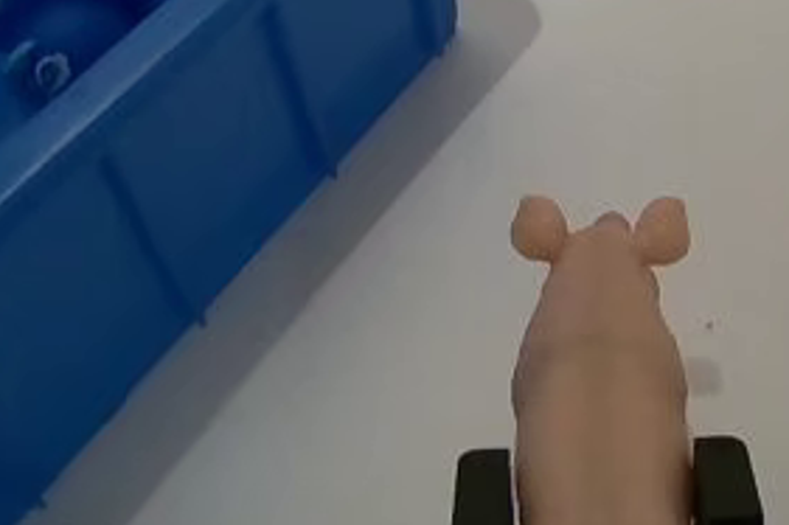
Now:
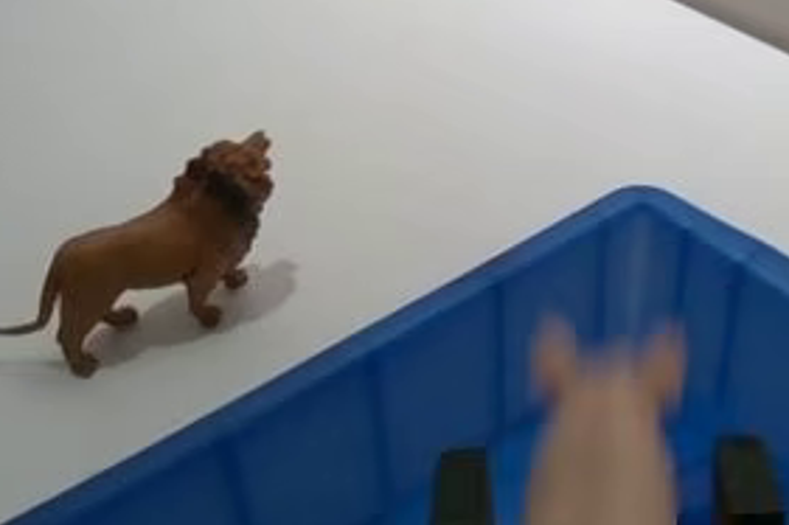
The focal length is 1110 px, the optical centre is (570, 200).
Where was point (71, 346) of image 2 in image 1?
out of view
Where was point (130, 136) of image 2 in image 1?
out of view
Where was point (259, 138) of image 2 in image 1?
out of view
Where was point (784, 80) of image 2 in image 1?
out of view
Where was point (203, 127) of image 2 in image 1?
out of view
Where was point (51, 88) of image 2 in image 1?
out of view
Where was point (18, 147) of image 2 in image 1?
out of view
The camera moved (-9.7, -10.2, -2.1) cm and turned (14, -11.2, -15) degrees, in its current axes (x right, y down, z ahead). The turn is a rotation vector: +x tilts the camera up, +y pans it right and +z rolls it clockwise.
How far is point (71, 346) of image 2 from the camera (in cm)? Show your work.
Match in image 1: out of view, so can't triangulate
Estimated depth ≈ 39.0 cm
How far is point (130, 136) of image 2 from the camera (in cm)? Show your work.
Match in image 1: out of view, so can't triangulate
Estimated depth ≈ 52.2 cm
